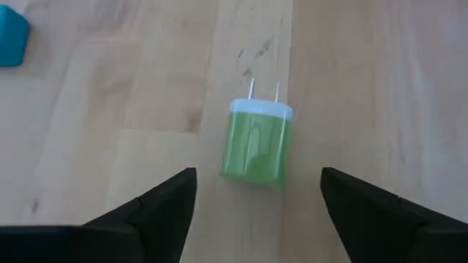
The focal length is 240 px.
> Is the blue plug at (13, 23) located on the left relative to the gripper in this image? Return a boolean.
true
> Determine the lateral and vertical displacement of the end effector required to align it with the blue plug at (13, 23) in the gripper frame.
15.3 cm to the left, 7.1 cm up
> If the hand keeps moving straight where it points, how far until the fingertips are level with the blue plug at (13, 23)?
7.0 cm
